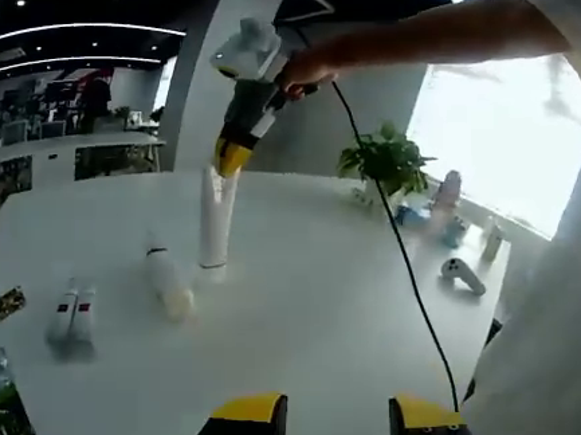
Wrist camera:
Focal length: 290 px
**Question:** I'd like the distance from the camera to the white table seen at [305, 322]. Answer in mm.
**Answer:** 368 mm

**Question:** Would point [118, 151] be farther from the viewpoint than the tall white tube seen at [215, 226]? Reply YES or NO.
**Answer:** YES

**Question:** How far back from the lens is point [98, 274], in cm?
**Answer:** 37.2 cm

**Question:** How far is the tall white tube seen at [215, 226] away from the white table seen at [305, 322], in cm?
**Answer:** 18.1 cm

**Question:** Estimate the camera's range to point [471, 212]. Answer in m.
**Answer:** 1.954 m

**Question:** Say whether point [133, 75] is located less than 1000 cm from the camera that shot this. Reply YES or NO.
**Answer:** YES

